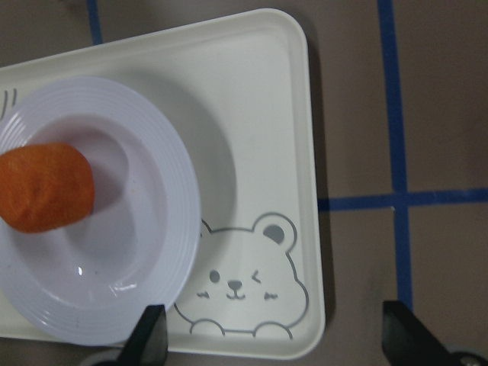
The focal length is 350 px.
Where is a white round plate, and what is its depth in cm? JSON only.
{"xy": [84, 278], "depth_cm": 32.0}
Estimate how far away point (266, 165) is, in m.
0.27
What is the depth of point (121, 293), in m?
0.30
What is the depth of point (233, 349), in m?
0.28
